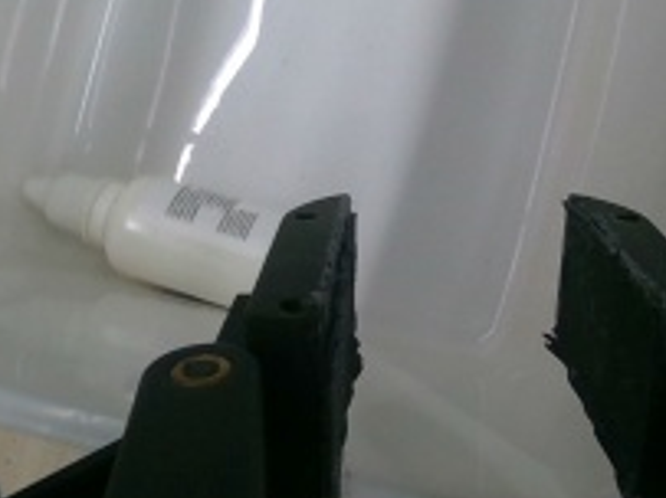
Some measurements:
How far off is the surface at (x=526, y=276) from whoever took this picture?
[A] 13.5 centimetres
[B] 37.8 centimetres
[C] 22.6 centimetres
[C]
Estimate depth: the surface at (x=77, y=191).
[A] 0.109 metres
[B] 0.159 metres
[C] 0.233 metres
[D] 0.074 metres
[C]
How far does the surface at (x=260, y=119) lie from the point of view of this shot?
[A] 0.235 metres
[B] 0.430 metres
[A]
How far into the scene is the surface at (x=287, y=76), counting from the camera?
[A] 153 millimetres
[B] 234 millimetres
[B]
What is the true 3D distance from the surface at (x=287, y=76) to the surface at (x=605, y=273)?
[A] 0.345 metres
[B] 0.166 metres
[B]
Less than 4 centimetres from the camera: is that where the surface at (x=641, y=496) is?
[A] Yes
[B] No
[B]
